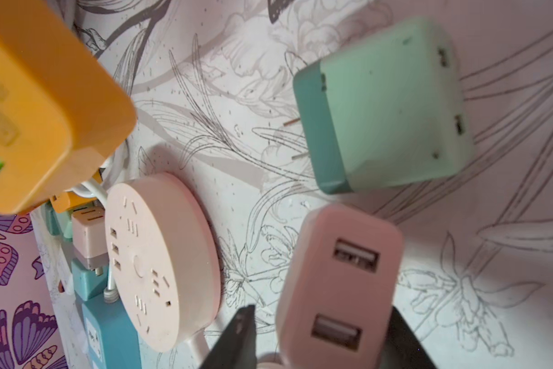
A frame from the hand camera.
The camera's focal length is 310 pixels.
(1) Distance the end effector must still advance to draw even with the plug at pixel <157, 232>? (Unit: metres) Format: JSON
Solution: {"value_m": 0.074}
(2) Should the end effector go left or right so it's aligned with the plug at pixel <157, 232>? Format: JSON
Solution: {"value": "left"}
